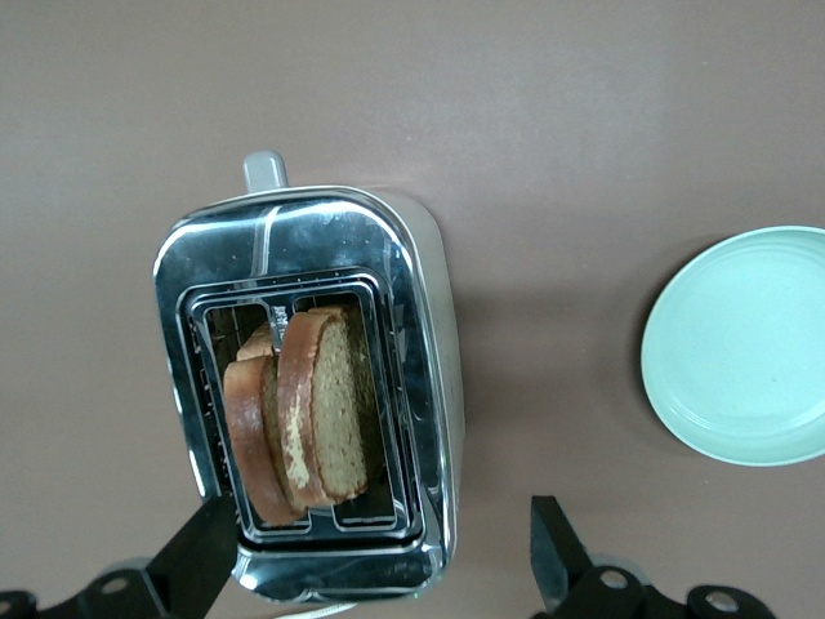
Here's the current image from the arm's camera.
how far the blue plate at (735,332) from gripper fingers
A rough figure will do.
Answer:
about 15 inches
Give the straight-line distance between the toaster and the tool tip. A rough figure will do.
Answer:
about 6 inches
